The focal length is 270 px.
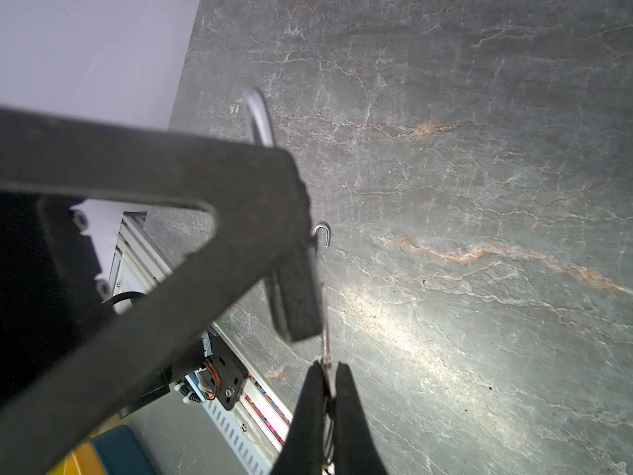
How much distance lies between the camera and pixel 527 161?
202mm

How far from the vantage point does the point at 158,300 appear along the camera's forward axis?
41mm

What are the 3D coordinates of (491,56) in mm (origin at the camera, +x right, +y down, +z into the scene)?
(145, -141, 211)

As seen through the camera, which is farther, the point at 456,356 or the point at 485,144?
the point at 456,356

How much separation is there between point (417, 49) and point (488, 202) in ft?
0.489

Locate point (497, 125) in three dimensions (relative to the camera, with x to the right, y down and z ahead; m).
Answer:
(0.149, -0.087, 0.211)

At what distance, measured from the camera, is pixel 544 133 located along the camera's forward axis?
0.640 feet

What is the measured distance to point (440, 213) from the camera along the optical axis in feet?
0.782

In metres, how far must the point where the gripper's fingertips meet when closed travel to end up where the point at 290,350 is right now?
0.264

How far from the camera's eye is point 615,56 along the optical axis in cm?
17.2

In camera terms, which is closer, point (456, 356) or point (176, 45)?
point (456, 356)

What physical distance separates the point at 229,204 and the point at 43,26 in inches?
20.68

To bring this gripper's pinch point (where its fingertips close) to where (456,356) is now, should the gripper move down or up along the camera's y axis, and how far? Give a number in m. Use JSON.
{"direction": "down", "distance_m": 0.052}

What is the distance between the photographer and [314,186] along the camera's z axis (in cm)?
31.2

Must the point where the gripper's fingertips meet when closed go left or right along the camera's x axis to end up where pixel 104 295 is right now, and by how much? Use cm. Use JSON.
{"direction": "left", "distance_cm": 6.8}

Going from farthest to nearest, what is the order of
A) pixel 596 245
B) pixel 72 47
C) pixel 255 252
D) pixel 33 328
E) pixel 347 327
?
pixel 72 47, pixel 347 327, pixel 596 245, pixel 33 328, pixel 255 252

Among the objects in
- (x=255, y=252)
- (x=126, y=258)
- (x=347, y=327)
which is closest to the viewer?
(x=255, y=252)

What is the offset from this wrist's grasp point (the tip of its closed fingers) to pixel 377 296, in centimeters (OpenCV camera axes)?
(6.1, 0.9, 17.9)

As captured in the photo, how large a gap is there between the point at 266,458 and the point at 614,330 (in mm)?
400

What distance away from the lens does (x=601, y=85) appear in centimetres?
17.7

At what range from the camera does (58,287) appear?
7.1cm

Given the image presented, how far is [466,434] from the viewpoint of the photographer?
236 mm

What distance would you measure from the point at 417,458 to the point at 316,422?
0.267 metres

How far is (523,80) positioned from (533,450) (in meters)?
0.275

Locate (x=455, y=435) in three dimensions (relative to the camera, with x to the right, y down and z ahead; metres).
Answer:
(0.126, 0.167, 0.241)

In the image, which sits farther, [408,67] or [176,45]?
[176,45]
